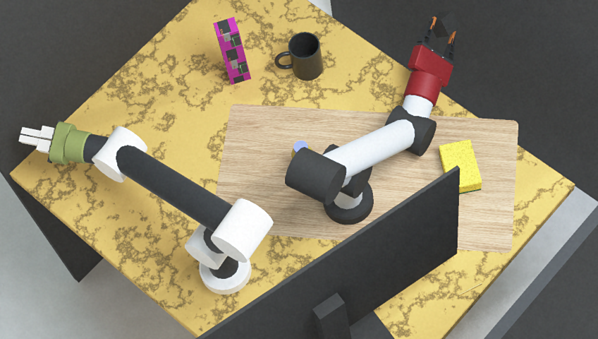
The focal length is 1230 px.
the mug at [303, 56] z distance from camera ... 2.82 meters.
the sponge at [465, 161] depth estimate ... 2.62 meters.
measured depth of the box at [232, 50] ... 2.69 meters.
camera-nearest of the surface at [52, 99] and the surface at [405, 210] ... The surface at [405, 210].
the surface at [238, 6] range from camera ... 2.91 meters.
the surface at [197, 253] distance from lens ... 2.43 meters.
